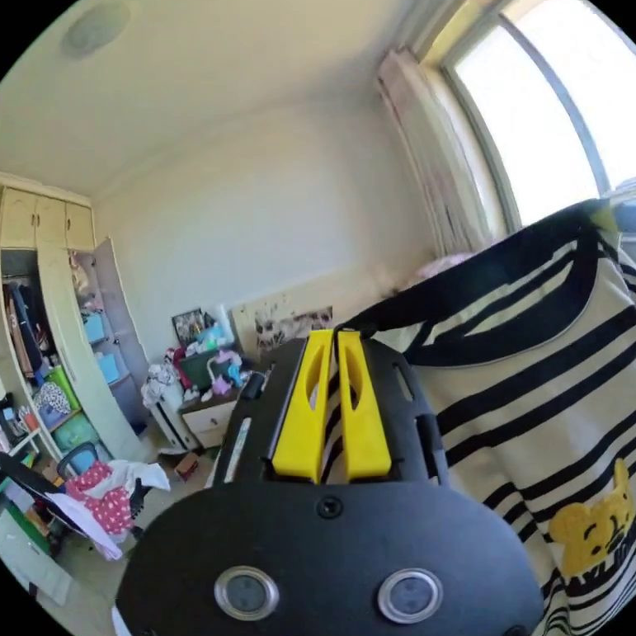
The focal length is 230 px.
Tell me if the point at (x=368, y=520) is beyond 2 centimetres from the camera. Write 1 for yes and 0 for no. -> 1
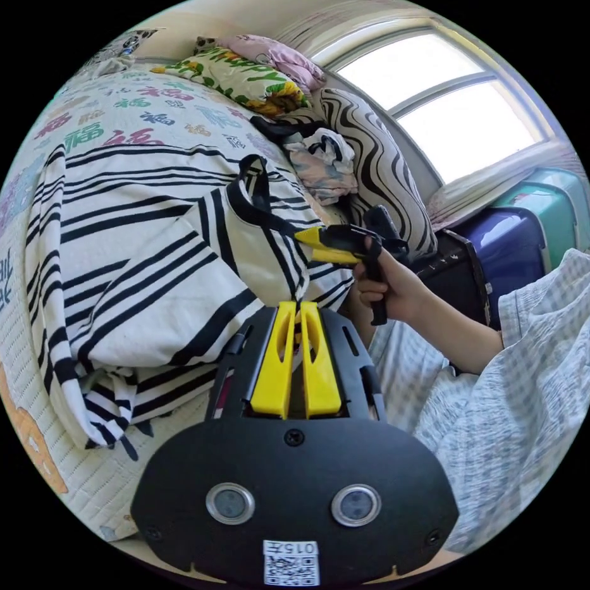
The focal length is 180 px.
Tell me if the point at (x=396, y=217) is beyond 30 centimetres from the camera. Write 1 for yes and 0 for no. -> 1
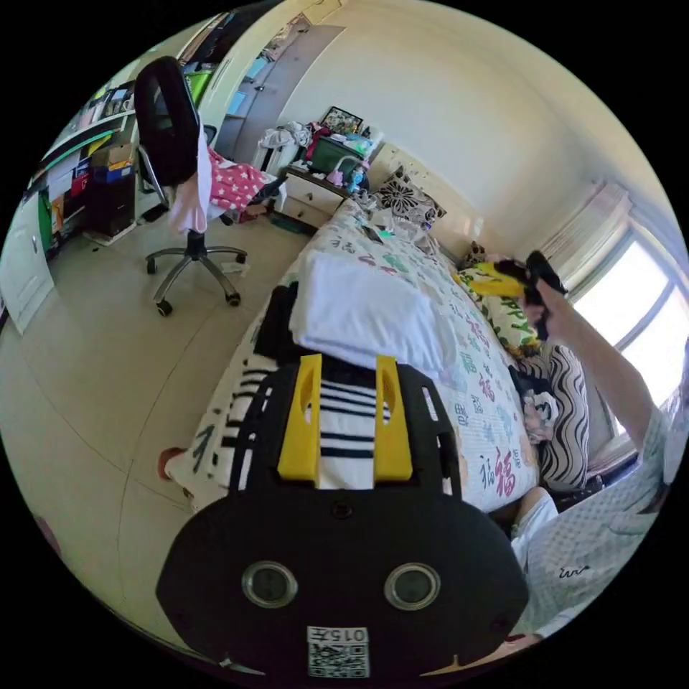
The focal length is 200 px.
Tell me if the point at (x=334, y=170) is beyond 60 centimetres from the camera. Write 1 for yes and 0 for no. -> 1
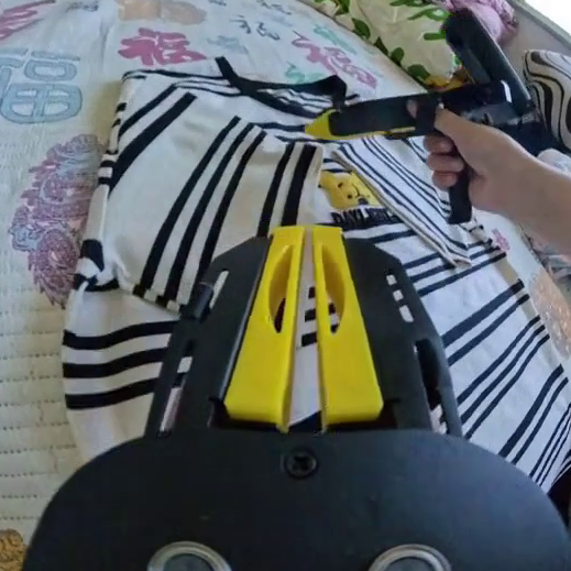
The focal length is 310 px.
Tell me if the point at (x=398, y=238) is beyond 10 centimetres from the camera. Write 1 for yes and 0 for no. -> 1
